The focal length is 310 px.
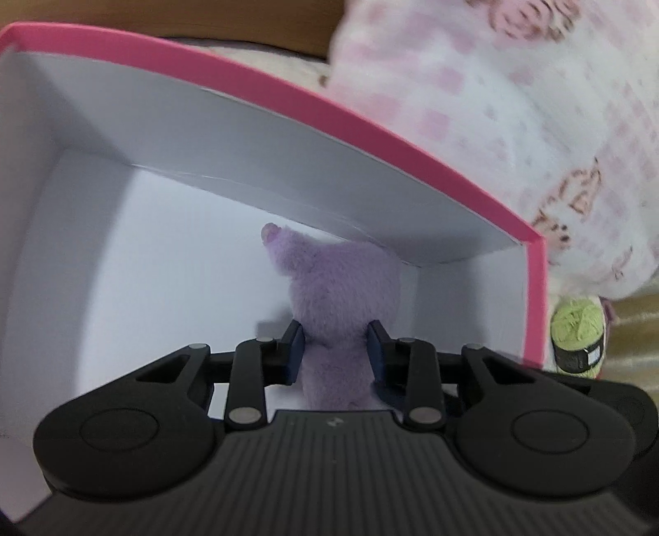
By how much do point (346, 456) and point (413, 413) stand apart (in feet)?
0.067

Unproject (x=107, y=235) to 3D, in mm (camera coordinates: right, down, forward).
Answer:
(-127, -14, 139)

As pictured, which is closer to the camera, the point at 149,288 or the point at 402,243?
the point at 149,288

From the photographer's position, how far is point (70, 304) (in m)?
0.122

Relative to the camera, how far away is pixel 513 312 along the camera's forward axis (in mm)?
152

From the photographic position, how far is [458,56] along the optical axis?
130mm

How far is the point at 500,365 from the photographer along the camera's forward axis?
0.082 m

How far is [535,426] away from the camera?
49 mm

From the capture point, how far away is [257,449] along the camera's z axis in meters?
0.051

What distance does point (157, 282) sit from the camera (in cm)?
14.4

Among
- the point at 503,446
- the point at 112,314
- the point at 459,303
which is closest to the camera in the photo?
the point at 503,446

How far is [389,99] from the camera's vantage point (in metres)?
0.153

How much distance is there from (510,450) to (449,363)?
4.9 cm

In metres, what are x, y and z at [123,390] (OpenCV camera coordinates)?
(-0.055, 0.034, 0.061)

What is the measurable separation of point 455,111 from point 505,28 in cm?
6.3

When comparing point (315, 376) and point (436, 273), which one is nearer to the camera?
point (315, 376)

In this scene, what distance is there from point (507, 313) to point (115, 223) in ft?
0.754

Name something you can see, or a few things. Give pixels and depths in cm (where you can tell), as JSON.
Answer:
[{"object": "pink-rimmed box", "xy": [411, 160]}, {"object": "small purple soft toy", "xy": [341, 297]}, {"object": "green yarn ball", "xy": [576, 335], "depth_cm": 26.9}]
